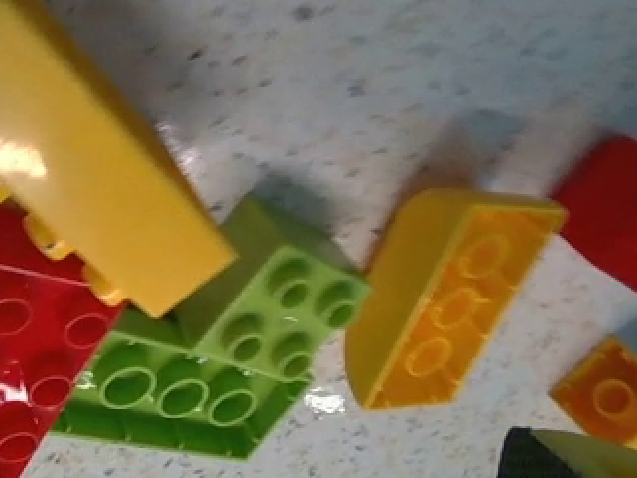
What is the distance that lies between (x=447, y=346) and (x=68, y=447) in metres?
0.101

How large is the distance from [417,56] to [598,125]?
0.069 m

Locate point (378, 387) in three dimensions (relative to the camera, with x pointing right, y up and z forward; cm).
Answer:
(1.4, -3.7, 19.9)

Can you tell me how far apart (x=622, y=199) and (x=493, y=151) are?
37 millimetres

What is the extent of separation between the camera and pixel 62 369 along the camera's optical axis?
0.148 metres

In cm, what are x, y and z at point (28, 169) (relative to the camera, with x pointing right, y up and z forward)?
(-4.2, 1.0, 10.7)

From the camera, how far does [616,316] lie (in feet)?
0.936

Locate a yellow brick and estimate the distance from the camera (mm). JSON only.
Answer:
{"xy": [62, 151], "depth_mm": 108}

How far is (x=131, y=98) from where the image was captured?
14.3 centimetres

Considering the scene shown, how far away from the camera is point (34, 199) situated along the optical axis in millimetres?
111

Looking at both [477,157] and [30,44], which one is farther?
[477,157]

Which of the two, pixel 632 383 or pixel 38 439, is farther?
pixel 632 383

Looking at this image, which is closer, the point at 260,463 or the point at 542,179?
the point at 542,179

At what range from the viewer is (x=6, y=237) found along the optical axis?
135mm

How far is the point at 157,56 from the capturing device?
141mm

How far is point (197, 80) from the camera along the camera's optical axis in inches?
5.81

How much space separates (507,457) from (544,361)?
0.195 metres

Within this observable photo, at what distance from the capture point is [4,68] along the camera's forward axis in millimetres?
96
